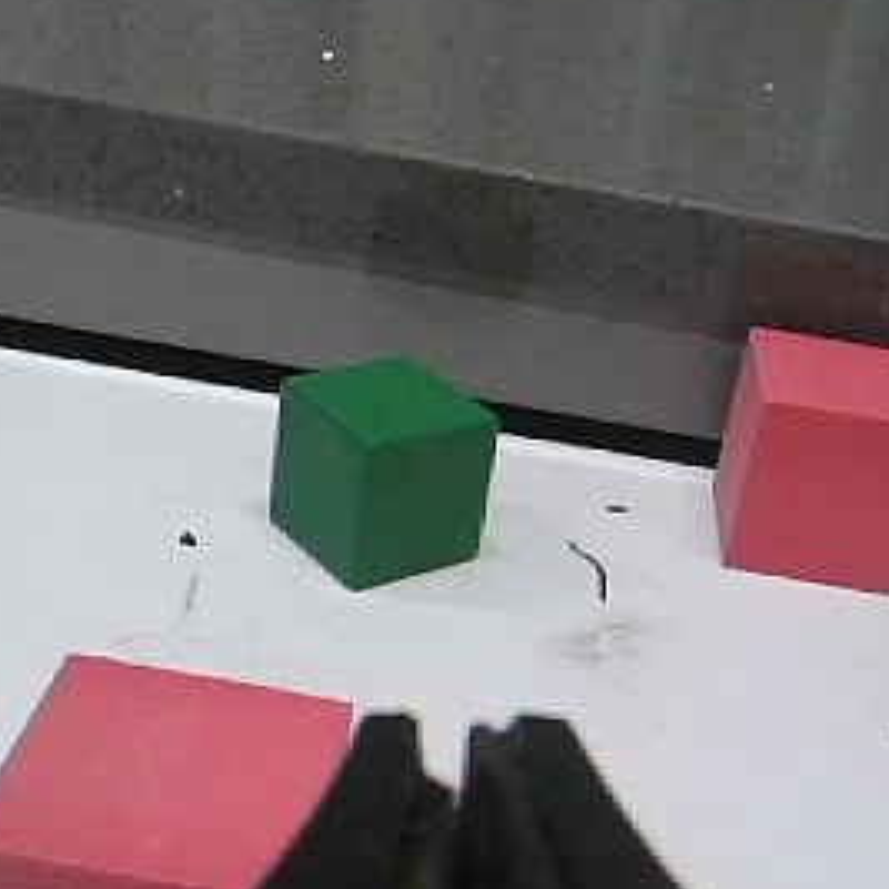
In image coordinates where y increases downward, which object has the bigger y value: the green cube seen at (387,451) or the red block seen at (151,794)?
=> The red block
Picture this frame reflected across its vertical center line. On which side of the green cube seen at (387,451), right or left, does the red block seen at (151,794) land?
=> Right
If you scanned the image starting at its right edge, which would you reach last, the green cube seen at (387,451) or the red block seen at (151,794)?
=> The red block
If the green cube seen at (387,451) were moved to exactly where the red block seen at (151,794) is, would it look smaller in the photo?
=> No
